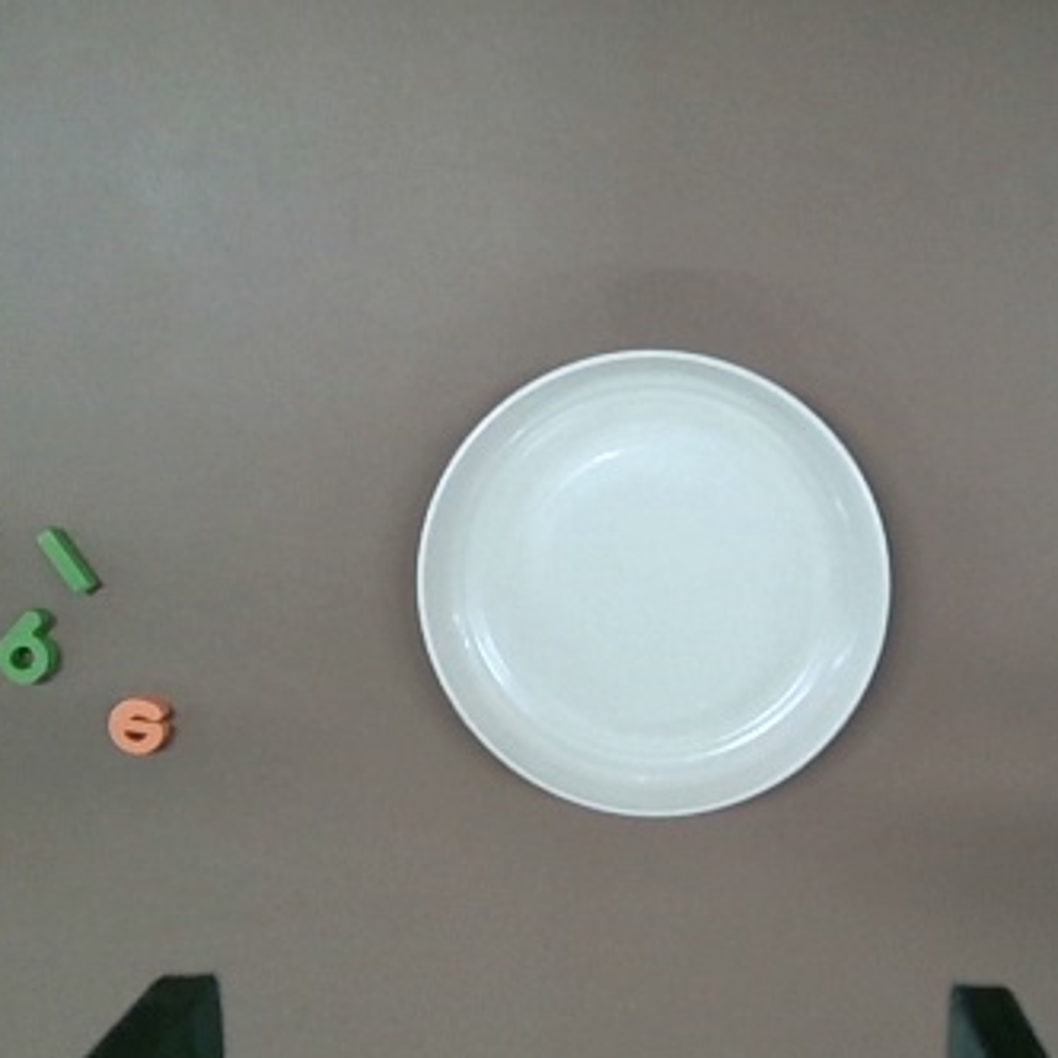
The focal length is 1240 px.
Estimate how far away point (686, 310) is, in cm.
52.5
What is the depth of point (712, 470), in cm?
52.9
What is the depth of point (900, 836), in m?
0.550
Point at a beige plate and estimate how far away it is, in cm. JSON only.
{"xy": [654, 581], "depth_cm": 53.7}
